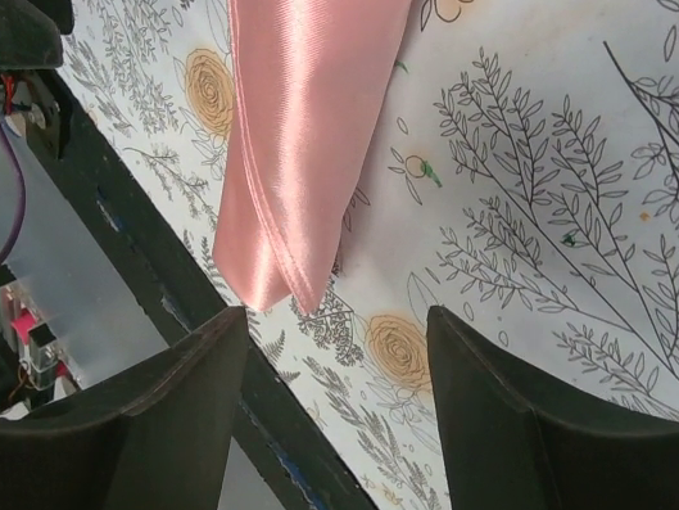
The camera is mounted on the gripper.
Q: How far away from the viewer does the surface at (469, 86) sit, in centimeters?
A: 15.0 cm
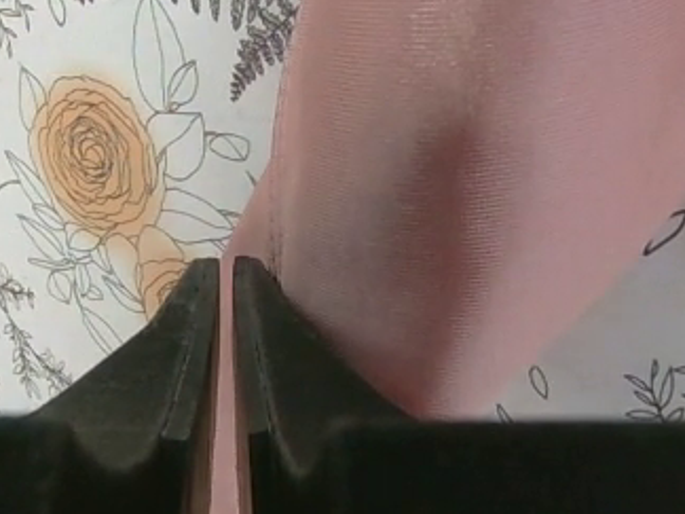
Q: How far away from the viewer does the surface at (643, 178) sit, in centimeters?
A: 11.4 cm
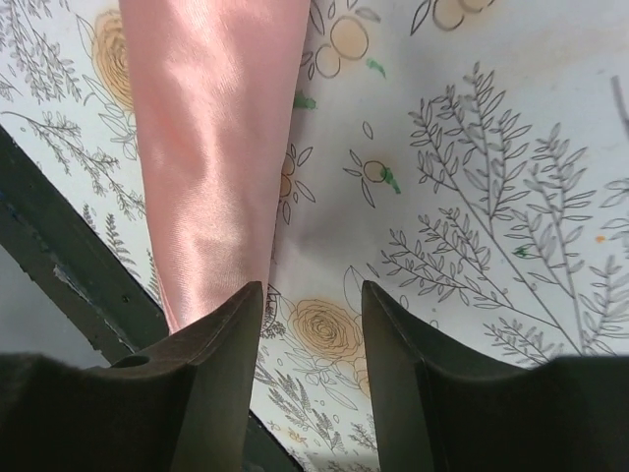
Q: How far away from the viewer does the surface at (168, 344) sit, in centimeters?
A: 8.5 cm
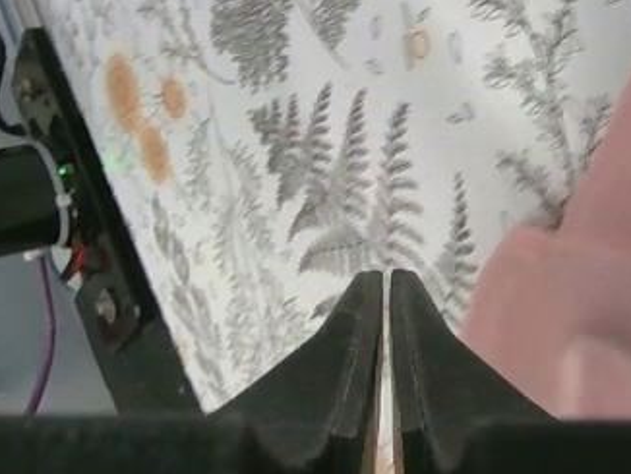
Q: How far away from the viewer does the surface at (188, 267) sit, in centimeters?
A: 37.3 cm
